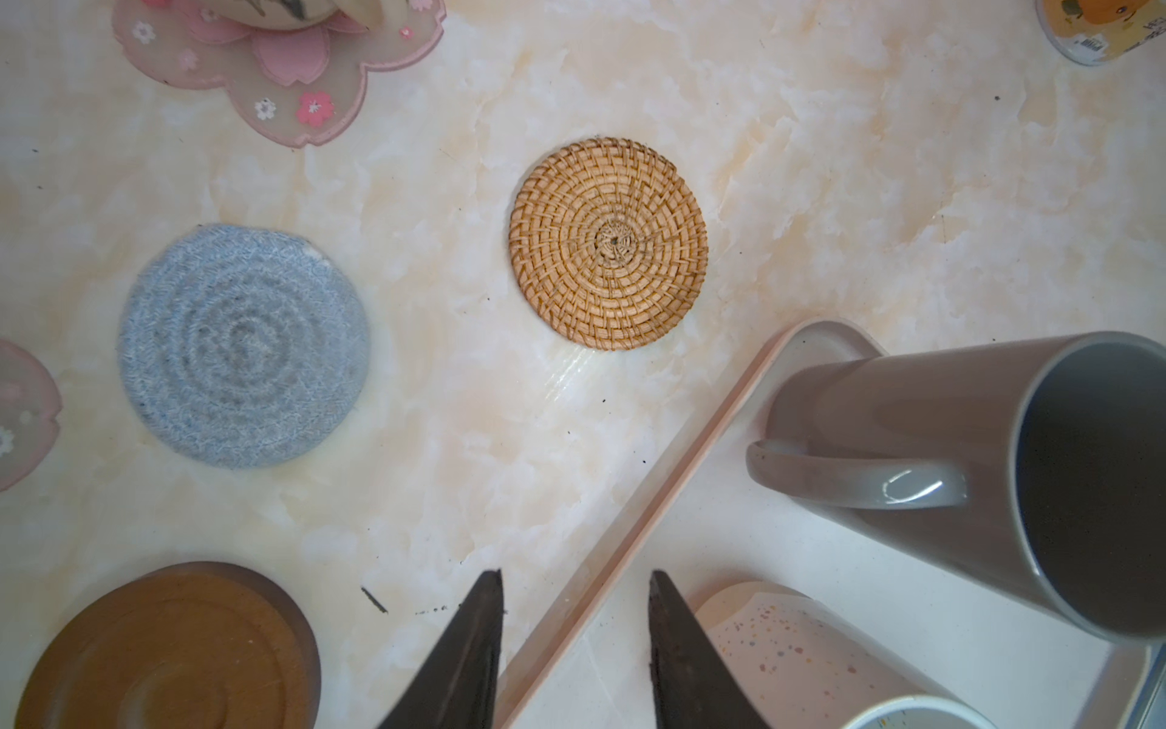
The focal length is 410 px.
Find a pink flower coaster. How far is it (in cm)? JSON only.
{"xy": [293, 77], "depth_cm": 20.8}
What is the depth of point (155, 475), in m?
0.186
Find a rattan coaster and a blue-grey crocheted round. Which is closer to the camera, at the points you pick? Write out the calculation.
Rattan coaster: pixel (609, 239), depth ≈ 21.8 cm
Blue-grey crocheted round: pixel (245, 327), depth ≈ 19.0 cm
Depths: 19.0 < 21.8
Closer: blue-grey crocheted round
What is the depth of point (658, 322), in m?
0.217
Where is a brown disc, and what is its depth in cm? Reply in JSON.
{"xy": [192, 649], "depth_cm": 17.4}
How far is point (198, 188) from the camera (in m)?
0.199
